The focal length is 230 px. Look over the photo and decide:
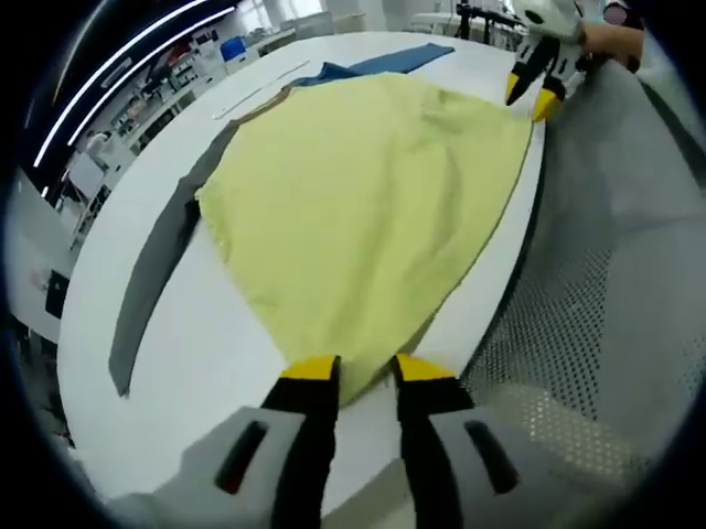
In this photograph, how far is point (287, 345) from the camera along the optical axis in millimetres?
147

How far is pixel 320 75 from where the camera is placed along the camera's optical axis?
0.352m

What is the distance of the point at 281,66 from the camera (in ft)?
1.594

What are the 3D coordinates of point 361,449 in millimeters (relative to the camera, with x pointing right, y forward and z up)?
(-2, 110, -118)

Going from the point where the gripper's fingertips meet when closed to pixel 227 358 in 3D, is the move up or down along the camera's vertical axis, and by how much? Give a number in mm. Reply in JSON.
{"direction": "down", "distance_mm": 27}

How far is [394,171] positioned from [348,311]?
12.8cm

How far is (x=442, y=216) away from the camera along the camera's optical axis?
17.1 cm

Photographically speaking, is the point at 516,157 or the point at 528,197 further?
the point at 516,157

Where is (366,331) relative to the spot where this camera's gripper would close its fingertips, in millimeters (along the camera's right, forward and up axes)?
(5, 19, 5)

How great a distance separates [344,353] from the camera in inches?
5.49

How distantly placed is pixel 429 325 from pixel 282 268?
11.5 cm

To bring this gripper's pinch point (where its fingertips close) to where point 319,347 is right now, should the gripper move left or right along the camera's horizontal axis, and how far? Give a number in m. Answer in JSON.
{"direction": "left", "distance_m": 0.026}

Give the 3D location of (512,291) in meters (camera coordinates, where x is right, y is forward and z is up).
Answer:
(0.104, 0.138, -0.022)

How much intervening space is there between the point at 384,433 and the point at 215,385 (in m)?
0.134

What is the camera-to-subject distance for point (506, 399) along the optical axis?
0.344 ft

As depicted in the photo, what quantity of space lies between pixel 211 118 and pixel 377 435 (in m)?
0.661

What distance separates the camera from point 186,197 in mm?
249

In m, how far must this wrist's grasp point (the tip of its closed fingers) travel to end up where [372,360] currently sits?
0.017

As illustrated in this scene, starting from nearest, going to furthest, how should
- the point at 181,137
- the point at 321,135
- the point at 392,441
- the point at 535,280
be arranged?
the point at 392,441, the point at 535,280, the point at 321,135, the point at 181,137

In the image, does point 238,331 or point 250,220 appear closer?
point 238,331

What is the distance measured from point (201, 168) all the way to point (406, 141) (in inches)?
11.82

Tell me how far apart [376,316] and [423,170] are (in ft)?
0.436

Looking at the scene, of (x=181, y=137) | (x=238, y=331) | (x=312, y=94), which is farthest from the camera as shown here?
(x=181, y=137)

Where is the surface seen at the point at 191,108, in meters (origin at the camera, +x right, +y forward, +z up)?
(-0.670, 0.571, 0.587)

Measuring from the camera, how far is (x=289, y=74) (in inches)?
16.71

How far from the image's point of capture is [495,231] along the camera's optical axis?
0.523 feet

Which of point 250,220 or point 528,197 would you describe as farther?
point 250,220
